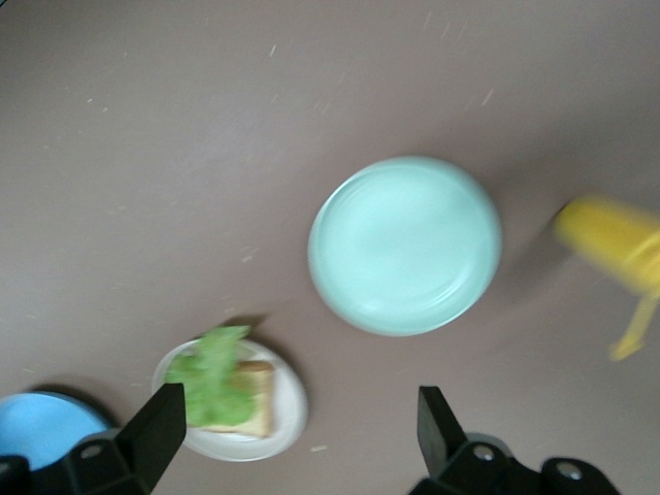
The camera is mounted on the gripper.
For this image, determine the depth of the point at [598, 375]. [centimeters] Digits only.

48.4

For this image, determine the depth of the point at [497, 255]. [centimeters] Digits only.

45.0

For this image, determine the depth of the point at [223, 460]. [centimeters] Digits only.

59.7

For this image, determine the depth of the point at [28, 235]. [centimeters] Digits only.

51.1

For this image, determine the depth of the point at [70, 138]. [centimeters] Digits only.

46.3

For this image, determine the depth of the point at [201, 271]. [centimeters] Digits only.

49.9

